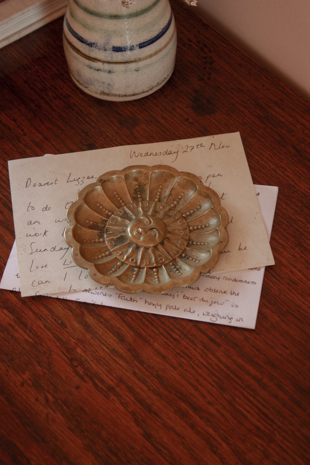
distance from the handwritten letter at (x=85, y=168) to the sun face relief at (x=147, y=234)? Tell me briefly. ~7.2cm
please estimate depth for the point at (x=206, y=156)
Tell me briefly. Approximately 41.7cm.
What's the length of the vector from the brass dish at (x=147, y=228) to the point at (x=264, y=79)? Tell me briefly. They're about 15.6cm apart.
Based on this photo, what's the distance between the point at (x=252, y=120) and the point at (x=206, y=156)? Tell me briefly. Looks like 4.6cm.
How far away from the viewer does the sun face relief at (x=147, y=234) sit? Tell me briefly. The sun face relief at (x=147, y=234) sits about 37.5cm away.
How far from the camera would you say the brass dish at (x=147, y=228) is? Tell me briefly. I'd say 37.5cm.
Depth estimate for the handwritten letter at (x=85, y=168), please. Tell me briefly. About 41.2cm from the camera.
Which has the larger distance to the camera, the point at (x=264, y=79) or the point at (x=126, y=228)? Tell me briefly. It would be the point at (x=264, y=79).
